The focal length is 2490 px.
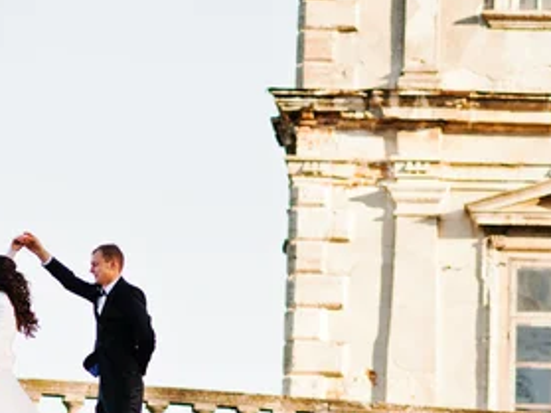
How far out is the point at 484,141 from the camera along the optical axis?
81.8ft

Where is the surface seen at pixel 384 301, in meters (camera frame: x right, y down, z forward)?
(1.08, 0.94, 24.70)

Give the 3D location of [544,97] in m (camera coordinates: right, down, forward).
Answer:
(2.65, -1.07, 24.65)

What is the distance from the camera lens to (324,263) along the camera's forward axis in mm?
24801

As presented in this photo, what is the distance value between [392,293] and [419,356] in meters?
0.70

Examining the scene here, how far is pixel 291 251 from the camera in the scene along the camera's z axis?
2488 cm

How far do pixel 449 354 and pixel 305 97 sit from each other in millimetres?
2924

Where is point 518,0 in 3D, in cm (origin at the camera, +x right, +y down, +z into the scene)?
(247, -209, 2532)

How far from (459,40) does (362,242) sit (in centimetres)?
229

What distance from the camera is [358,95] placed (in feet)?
81.7

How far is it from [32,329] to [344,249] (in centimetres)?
814

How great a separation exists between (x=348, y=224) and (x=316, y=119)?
3.59ft

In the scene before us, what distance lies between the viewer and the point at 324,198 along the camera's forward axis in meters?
24.9

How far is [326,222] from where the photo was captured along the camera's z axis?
81.6ft

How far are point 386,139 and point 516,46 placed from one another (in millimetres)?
1626

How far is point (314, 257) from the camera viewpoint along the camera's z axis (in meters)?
24.8

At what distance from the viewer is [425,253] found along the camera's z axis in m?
24.7

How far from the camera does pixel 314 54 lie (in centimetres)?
2517
